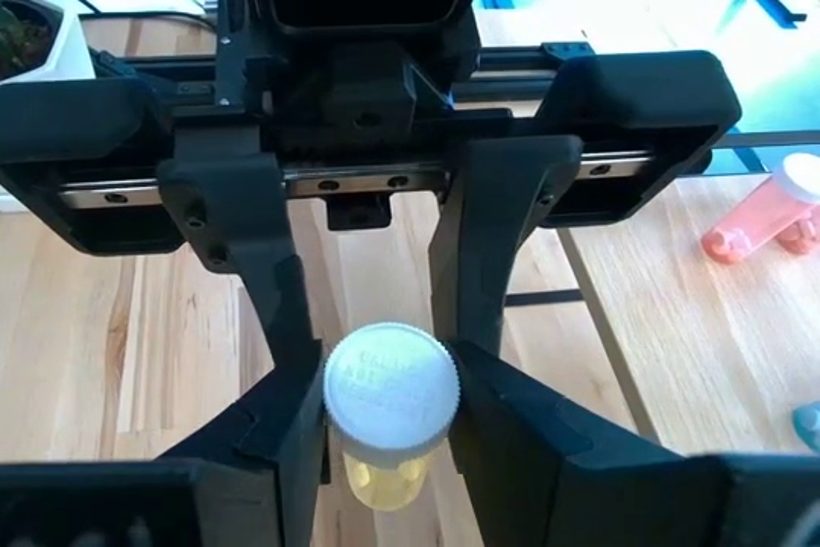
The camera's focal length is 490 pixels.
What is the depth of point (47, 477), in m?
0.035
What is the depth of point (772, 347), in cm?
24.9
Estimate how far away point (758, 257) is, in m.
0.278
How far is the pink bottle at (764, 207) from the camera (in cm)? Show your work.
Actual size ≈ 2.6 cm
Edges: (750, 193), (784, 228)
Size in the image = √((784 − 750)² + (228 − 193)²) = 49 px
Distance = focal length × actual size ÷ size in the image = 490 × 2.6 ÷ 49 = 26.0 cm
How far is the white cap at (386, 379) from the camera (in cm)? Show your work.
Actual size ≈ 2.6 cm
Edges: (365, 328), (419, 455)
Size in the image = √((419 − 365)² + (455 − 328)²) = 138 px
Distance = focal length × actual size ÷ size in the image = 490 × 2.6 ÷ 138 = 9.2 cm
